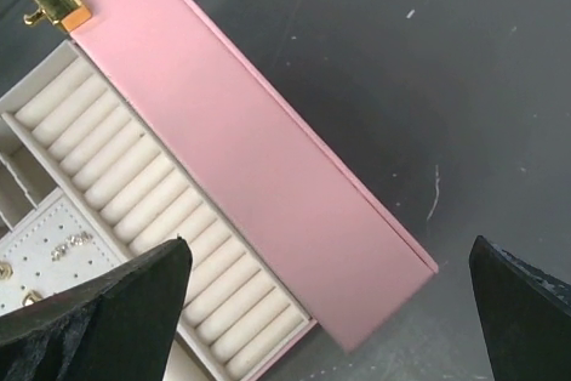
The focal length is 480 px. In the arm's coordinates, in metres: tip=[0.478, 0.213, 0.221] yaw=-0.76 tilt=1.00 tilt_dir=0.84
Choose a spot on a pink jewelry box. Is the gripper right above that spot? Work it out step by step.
Pink jewelry box: at (209, 126)
Where the gripper would land: (329, 253)
Gap right in the image ≈ -0.025 m
Gap up in the image ≈ 0.028 m
Image right, in the arm's axes = (cos(yaw), sin(yaw)) = (cos(-0.76), sin(-0.76)) = (0.725, -0.689)
Image up, in the arm's axes = (-sin(yaw), cos(yaw)) = (0.689, 0.725)
Move = gap right × image right + gap up × image up = -0.025 × (0.725, -0.689) + 0.028 × (0.689, 0.725) = (0.001, 0.038) m
Target = tip + move = (0.478, 0.213) + (0.001, 0.038) = (0.479, 0.251) m
Length of the move = √(0.001² + 0.038²) = 0.038 m
Lined up (within 0.02 m)? 0.038 ≥ 0.02, so no
